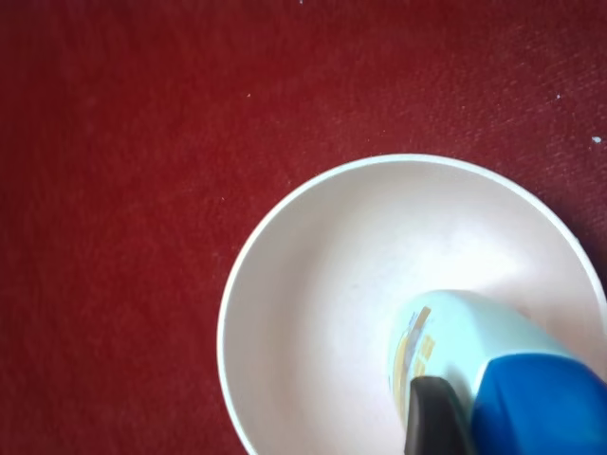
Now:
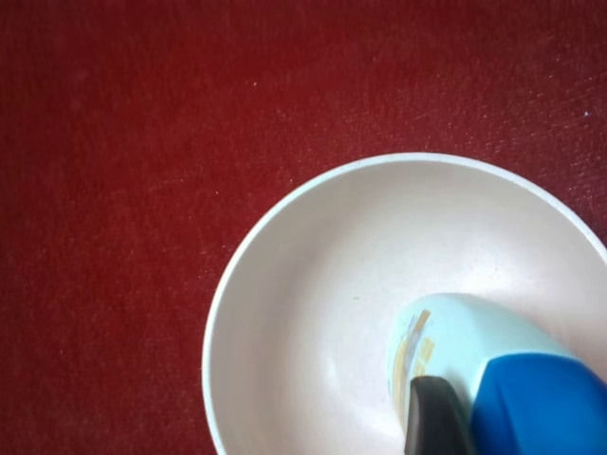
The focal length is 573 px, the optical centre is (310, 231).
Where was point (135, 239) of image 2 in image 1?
[153, 247]
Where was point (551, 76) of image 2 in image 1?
[523, 64]
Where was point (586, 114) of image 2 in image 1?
[558, 96]
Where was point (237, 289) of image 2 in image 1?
[242, 287]
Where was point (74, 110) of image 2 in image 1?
[88, 133]
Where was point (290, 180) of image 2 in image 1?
[288, 182]
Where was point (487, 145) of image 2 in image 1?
[467, 134]
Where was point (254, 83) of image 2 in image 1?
[248, 95]
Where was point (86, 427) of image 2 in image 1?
[125, 419]
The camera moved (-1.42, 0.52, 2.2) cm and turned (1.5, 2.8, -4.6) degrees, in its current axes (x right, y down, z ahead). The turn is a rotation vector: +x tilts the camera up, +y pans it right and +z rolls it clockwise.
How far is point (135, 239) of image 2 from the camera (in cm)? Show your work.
In image 1: (153, 247)
Lens distortion: small
With the camera's turn undone = (153, 247) rotated by (-1.5, -2.8, 4.6) degrees = (121, 248)
Shift in x = 121 - 135 = -14 px
Pixels from centre = 121 - 310 = -189 px
Depth = (focal length * move right - pixels from centre * move ahead) / shift = (573 * (-1.42) - (-189) * 2.2) / (-14) = (-813.66 - (-415.8)) / (-14) = -397.86 / (-14) = 28.4 cm
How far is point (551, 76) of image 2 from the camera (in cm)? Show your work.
In image 1: (523, 64)
Lens distortion: small
With the camera's turn undone = (523, 64) rotated by (-1.5, -2.8, 4.6) degrees = (502, 99)
Shift in x = 502 - 551 = -49 px
Pixels from centre = 502 - 310 = 192 px
Depth = (focal length * move right - pixels from centre * move ahead) / shift = (573 * (-1.42) - 192 * 2.2) / (-49) = (-813.66 - 422.4) / (-49) = -1236.06 / (-49) = 25.2 cm
